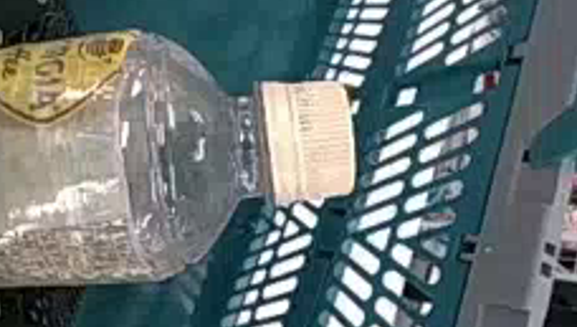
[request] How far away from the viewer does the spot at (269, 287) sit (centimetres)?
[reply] 34.1 cm.
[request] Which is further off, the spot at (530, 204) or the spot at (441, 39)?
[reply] The spot at (441, 39).
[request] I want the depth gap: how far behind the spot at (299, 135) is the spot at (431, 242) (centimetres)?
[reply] 10.6 cm.
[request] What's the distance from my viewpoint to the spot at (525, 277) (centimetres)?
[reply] 20.5 cm.
